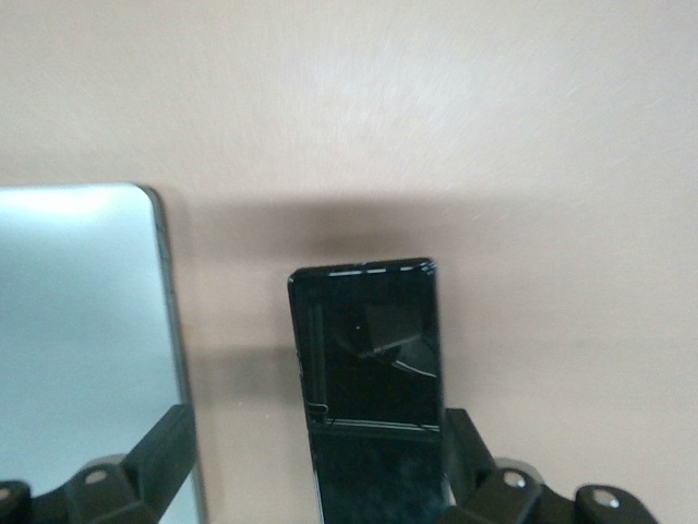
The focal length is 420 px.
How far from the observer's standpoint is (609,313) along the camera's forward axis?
0.20 meters

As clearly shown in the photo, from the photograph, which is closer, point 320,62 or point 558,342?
point 320,62

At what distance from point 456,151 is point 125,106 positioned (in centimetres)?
15.5

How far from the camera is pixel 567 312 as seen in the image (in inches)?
8.02

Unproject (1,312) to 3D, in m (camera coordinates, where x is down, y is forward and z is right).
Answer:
(0.025, 0.215, -0.180)

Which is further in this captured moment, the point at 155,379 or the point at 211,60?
the point at 155,379

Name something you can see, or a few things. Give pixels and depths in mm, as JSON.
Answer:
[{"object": "phone", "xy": [371, 372], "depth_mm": 199}]

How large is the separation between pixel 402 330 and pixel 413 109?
0.10m

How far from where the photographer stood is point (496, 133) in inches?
7.40

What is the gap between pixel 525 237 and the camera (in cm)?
19.7

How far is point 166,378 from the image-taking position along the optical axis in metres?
0.22

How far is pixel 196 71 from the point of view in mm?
191

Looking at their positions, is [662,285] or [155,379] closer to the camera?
[662,285]

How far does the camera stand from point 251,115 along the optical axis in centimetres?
19.4

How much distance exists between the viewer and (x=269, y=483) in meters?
0.24

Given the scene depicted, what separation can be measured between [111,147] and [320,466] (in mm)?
188

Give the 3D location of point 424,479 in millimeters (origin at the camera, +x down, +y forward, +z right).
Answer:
(108, 210, 36)

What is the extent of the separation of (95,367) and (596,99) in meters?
0.27
